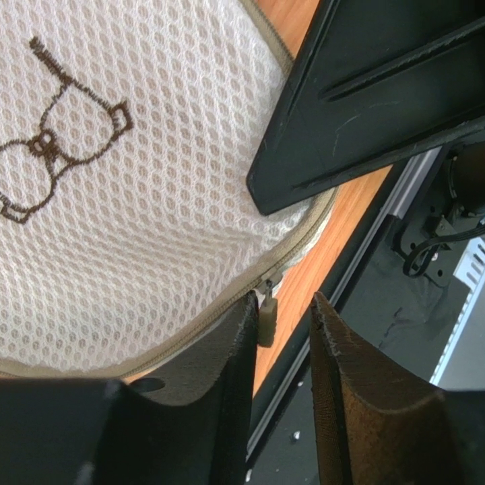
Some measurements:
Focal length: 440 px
> How far does the hand need to go straight ahead to be even with the small black bra drawing? Roughly is fine. Spell it out.
One inch
> The small black bra drawing: left or right of the hand?
Left
